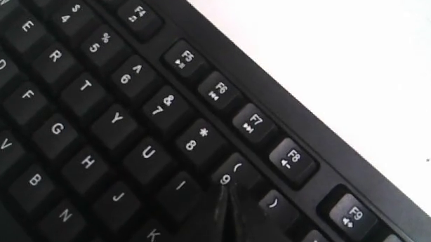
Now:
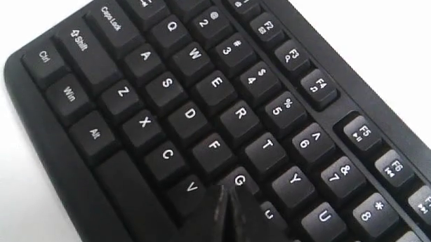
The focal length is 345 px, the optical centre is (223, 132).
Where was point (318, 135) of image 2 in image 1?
[139, 67]
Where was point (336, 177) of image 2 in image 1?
[159, 109]
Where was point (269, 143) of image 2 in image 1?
[86, 83]
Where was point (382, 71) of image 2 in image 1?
out of view
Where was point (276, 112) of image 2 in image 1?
[93, 49]
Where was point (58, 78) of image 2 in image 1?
out of view
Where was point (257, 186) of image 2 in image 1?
[76, 131]
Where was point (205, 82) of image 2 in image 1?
[14, 27]
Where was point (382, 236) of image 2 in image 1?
[209, 164]
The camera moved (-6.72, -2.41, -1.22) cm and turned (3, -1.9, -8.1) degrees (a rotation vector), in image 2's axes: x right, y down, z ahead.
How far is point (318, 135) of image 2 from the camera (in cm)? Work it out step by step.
In image 1: (139, 67)
Lens distortion: small
Corrected for the turn = (139, 67) rotated by (-3, 1.9, 8.1) degrees = (160, 76)
Shift in x = 160 - 318 = -158 px
Pixels from centre = 160 - 223 = -63 px
Depth = (focal length * move right - pixels from centre * move ahead) / shift = (345 * (-6.72) - (-63) * (-1.22)) / (-158) = (-2318.4 - 76.86) / (-158) = -2395.26 / (-158) = 15.2 cm
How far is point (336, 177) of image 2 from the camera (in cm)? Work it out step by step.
In image 1: (159, 109)
Lens distortion: small
Corrected for the turn = (159, 109) rotated by (-3, 1.9, 8.1) degrees = (173, 119)
Shift in x = 173 - 336 = -163 px
Pixels from centre = 173 - 223 = -50 px
Depth = (focal length * move right - pixels from centre * move ahead) / shift = (345 * (-6.72) - (-50) * (-1.22)) / (-163) = (-2318.4 - 61) / (-163) = -2379.4 / (-163) = 14.6 cm
